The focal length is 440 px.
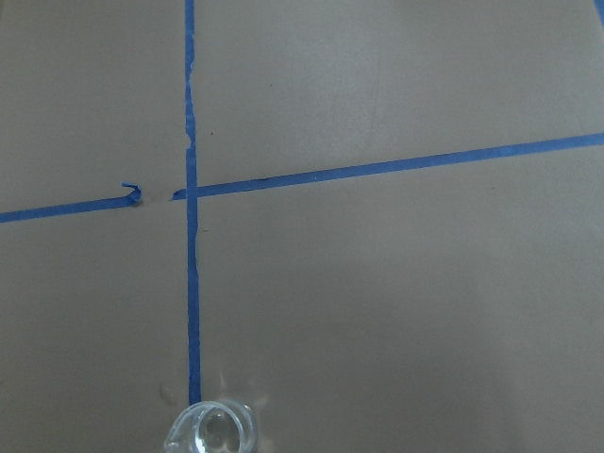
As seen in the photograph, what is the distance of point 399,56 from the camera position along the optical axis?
0.420 m

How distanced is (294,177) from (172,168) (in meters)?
0.116

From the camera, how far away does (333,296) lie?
0.360m

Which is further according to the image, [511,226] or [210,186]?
[210,186]

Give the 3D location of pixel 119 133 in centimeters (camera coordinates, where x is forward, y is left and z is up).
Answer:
(42.4, 17.9, 8.9)

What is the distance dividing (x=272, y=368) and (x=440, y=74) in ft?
1.002

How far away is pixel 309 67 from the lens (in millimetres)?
426

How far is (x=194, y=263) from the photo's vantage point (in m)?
0.379

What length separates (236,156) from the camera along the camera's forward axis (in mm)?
405

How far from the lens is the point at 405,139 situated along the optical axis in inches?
15.54

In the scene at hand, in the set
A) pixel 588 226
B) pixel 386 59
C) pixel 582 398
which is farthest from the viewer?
pixel 386 59

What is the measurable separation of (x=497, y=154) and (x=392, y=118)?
98 mm

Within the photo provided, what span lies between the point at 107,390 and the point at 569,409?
35.8cm

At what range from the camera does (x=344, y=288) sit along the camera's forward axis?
1.185ft

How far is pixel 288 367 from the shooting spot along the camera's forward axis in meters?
0.347

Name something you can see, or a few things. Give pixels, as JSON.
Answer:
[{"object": "glass cup", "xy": [209, 431]}]

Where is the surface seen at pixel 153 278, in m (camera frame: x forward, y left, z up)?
(0.379, 0.130, -0.047)

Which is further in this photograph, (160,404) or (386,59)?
(386,59)
